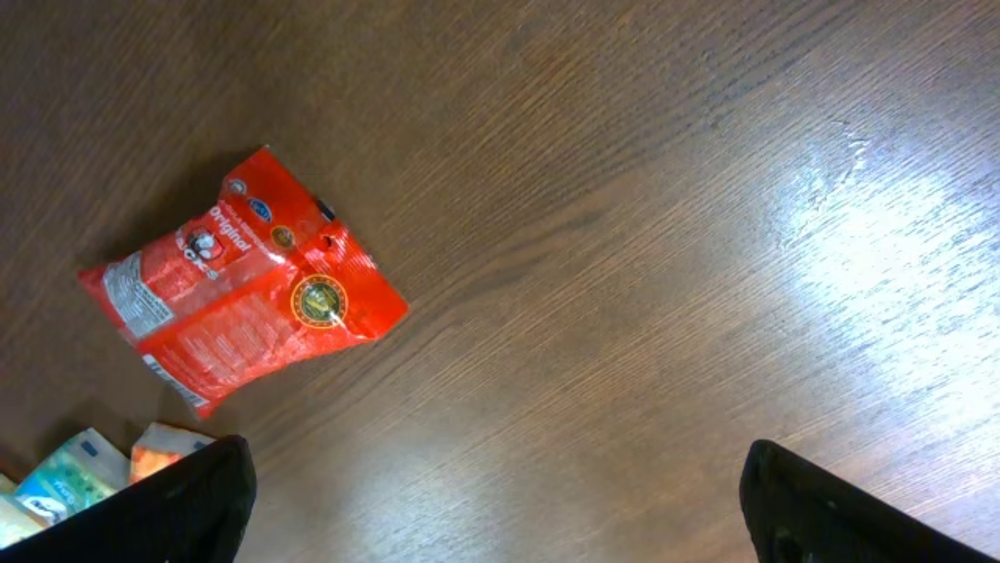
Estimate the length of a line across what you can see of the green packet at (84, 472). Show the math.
Physical size ~ 7.1 cm
Edge pixels: (38, 513), (115, 447)
Apparent size = sqrt((115 - 38)**2 + (513 - 447)**2) = 101 px
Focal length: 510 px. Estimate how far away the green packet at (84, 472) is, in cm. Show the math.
Distance from the camera = focal length * physical size / apparent size = 510 * 7.1 / 101 = 35.9 cm
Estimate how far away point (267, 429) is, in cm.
33.8
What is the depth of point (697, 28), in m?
0.222
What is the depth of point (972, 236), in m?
0.246
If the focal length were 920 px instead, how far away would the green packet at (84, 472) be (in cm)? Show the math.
Distance from the camera = focal length * physical size / apparent size = 920 * 7.1 / 101 = 64.7 cm
